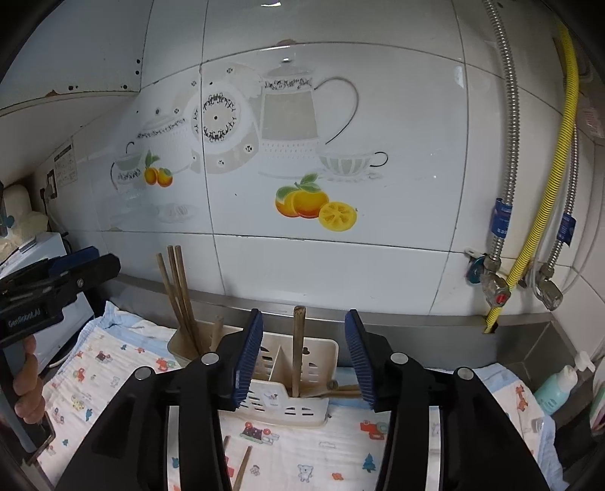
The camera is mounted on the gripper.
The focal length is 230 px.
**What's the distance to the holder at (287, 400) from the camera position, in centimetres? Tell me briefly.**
The range from the camera to the holder at (287, 400) is 22.1 cm.

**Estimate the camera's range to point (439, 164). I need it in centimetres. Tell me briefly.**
The camera sees point (439, 164) at a depth of 22.0 cm.

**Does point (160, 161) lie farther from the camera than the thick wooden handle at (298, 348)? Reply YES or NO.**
YES

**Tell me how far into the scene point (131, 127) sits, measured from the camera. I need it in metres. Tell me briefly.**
Seen from the camera, point (131, 127) lies at a depth of 0.259 m.

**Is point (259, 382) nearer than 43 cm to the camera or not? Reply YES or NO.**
YES

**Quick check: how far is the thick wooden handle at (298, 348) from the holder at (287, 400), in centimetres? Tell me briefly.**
The distance from the thick wooden handle at (298, 348) to the holder at (287, 400) is 10.7 cm.

